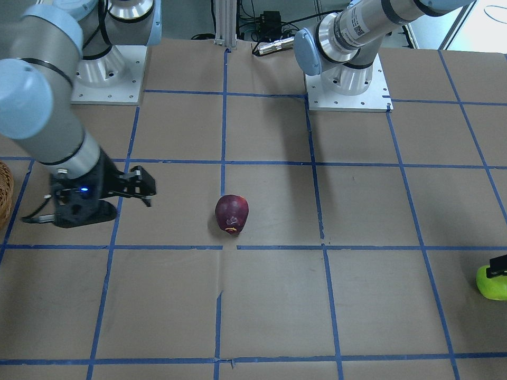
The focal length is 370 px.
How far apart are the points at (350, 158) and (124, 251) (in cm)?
62.2
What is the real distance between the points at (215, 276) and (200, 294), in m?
0.05
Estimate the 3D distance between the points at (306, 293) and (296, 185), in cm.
27.8
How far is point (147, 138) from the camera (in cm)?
99.6
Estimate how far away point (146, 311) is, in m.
0.77
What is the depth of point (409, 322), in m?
0.79
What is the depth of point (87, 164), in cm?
49.9
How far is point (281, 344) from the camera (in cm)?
75.5
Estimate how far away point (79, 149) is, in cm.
47.4
